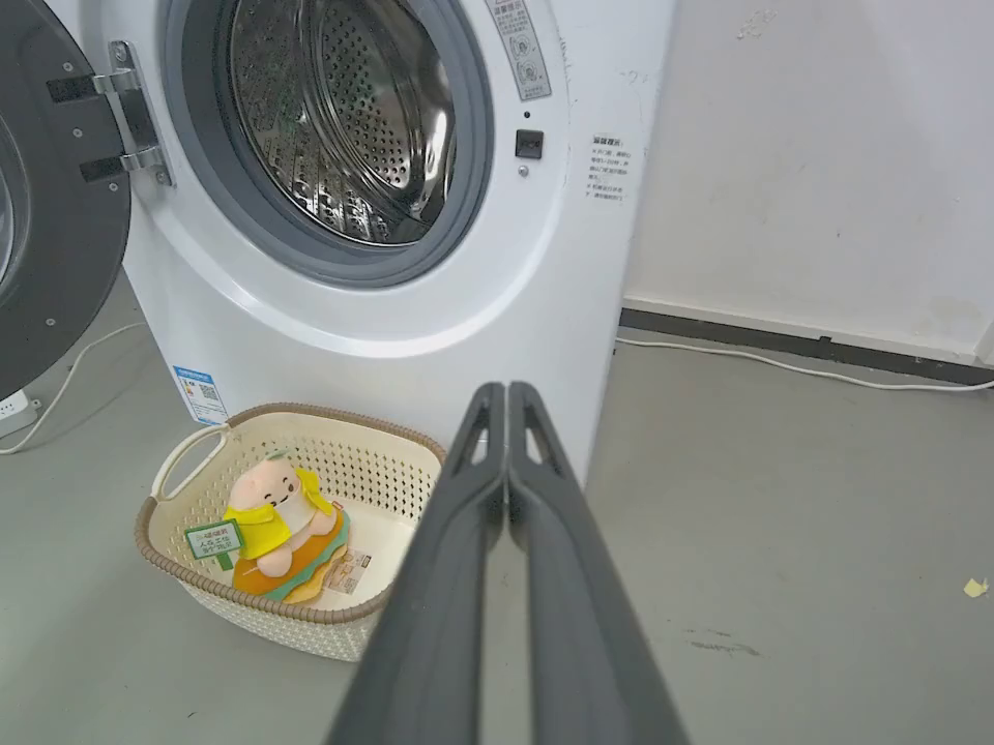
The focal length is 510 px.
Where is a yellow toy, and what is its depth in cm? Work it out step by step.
Location: (292, 524)
Opposite edges: (229, 500), (331, 563)
Size in the image = √((331 − 229)² + (563 − 500)²) = 120 px
True size ≈ 13.6 cm
Distance from the camera = focal length × true size / size in the image = 510 × 13.6 / 120 = 57.8 cm
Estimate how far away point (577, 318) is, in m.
0.476
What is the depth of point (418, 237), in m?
0.544
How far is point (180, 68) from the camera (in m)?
0.478
